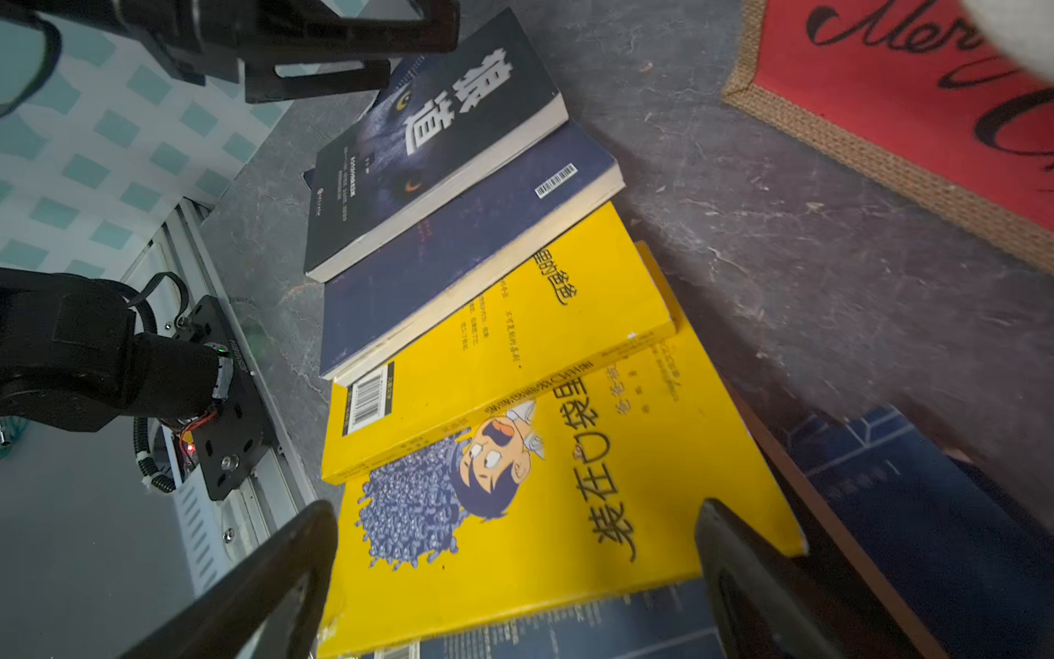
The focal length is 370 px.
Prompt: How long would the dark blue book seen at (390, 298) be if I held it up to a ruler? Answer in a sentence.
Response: I'd guess 21 centimetres.

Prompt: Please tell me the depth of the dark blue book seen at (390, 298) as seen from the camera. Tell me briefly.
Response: 23 centimetres.

